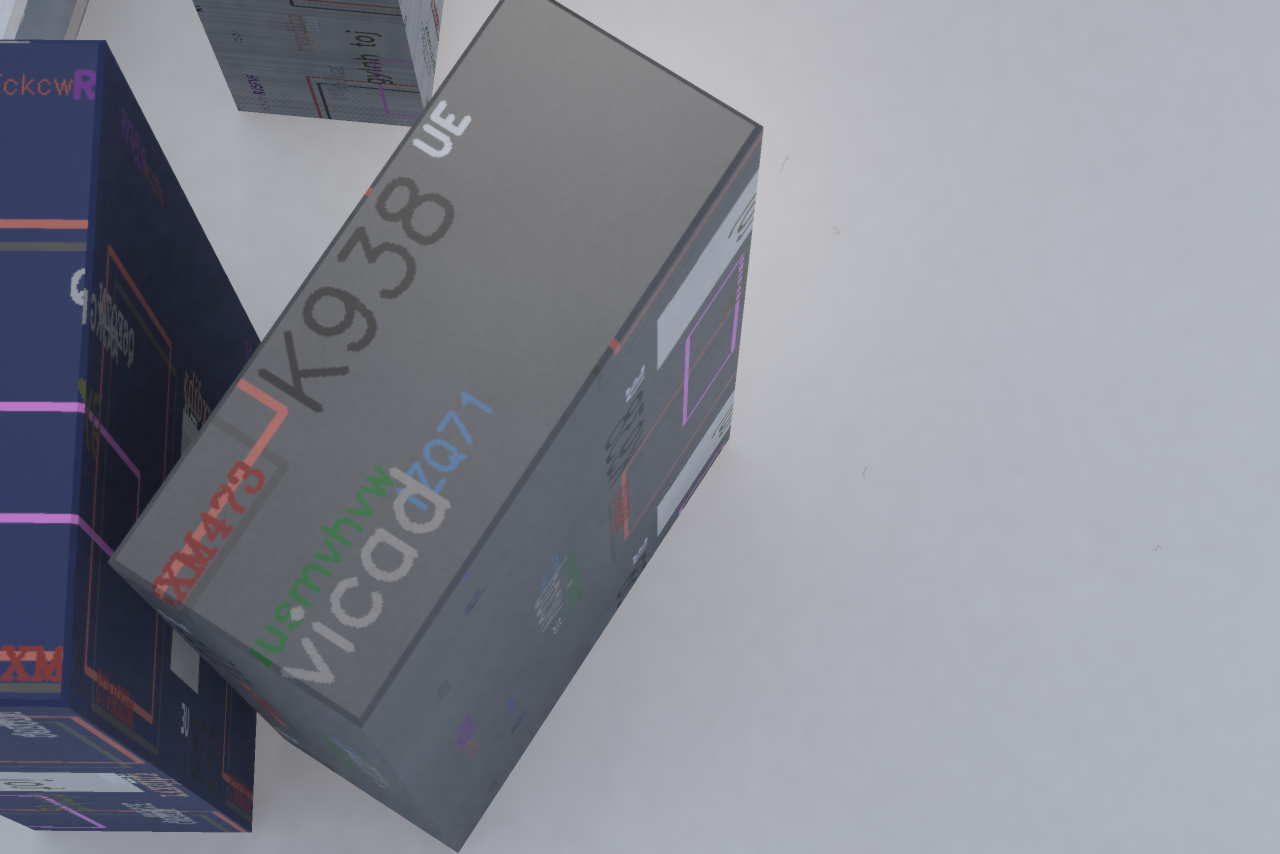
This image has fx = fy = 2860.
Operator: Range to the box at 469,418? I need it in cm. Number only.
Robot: 35.7
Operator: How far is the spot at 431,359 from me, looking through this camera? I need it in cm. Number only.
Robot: 35.8
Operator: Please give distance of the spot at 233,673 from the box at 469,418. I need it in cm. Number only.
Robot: 7.9
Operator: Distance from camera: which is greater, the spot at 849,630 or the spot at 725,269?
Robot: spot at 849,630
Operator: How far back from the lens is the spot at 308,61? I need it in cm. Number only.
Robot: 52.1
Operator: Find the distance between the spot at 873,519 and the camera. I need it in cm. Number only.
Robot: 53.3
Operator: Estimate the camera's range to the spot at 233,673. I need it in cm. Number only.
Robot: 41.5
